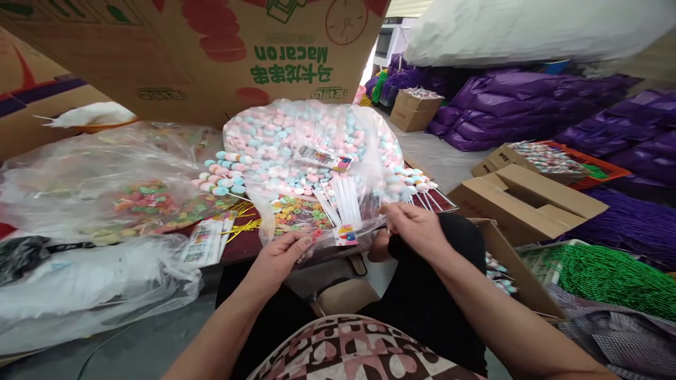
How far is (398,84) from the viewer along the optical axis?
5.851 feet

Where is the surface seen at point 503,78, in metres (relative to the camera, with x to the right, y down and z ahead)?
(1.269, -1.119, 1.247)

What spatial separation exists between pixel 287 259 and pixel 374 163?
0.339 meters

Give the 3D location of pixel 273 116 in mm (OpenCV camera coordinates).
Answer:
(-170, -266, 449)

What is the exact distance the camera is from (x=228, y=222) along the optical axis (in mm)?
384

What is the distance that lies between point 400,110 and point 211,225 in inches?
84.38

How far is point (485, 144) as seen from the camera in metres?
1.555

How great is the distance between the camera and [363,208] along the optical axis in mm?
395

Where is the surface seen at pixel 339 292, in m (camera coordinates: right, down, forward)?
(0.009, 0.360, 0.440)

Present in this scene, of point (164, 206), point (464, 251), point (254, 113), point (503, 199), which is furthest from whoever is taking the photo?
point (503, 199)

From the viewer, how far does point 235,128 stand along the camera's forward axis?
42.5 centimetres

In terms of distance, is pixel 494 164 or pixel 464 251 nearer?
pixel 464 251

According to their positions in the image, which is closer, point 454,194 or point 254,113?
point 254,113

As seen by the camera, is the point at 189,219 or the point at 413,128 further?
the point at 413,128

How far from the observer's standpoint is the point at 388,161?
18.18 inches

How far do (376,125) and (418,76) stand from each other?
2.133 m

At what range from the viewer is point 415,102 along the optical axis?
1.601m

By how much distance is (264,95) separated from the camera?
0.515 m

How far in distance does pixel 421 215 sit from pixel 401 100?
6.740 ft

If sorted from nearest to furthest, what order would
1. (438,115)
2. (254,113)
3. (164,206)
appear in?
(164,206) < (254,113) < (438,115)

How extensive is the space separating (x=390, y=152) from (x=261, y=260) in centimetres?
43.9

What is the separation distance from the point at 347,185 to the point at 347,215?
100mm

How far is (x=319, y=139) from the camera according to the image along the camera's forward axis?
0.454m
